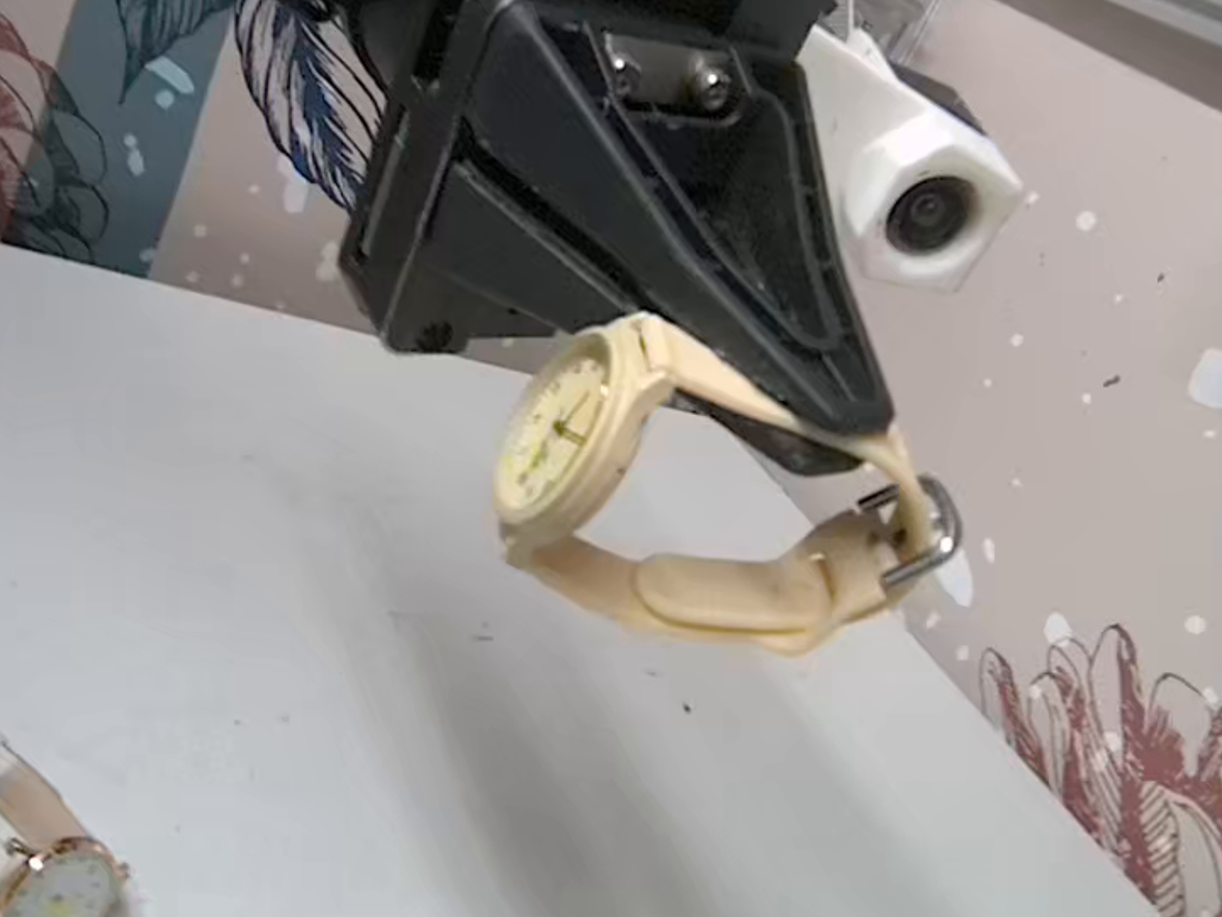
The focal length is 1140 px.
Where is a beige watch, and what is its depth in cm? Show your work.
Position in the image: (620, 369)
Edge pixels: (516, 411), (902, 595)
Size in the image = √((902 − 516)² + (595 − 411)²) = 428 px
True size ≈ 6.7 cm
Distance from the camera = focal length × true size ÷ size in the image = 1140 × 6.7 ÷ 428 = 17.8 cm
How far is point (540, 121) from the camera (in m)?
0.183
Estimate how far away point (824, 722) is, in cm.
62.3
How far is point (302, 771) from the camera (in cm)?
41.4
